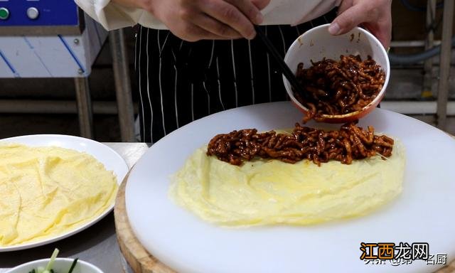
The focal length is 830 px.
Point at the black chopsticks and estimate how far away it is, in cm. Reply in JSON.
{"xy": [280, 61], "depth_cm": 103.7}
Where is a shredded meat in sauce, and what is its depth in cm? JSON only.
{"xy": [301, 145], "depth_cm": 102.7}
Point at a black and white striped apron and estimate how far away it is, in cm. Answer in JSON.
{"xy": [206, 75], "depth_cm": 118.6}
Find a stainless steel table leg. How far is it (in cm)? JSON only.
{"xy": [123, 86], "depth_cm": 184.3}
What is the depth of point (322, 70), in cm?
109.9
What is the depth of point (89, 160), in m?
1.120
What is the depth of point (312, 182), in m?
0.969
